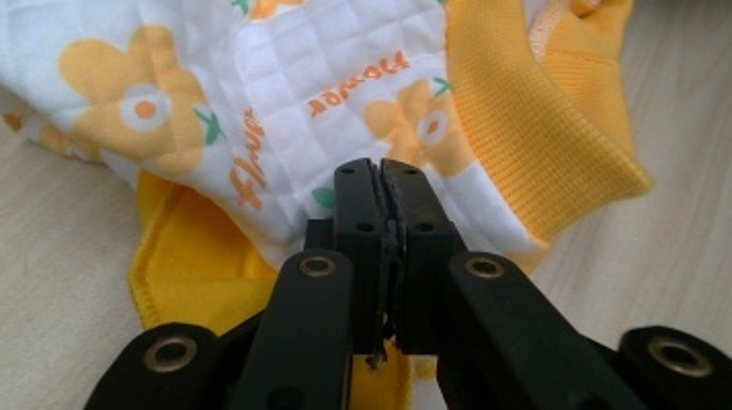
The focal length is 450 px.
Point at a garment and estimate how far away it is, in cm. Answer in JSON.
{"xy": [314, 62], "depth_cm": 11.1}
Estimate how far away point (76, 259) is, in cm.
10.9
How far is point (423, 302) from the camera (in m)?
0.076
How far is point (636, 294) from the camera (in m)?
0.126
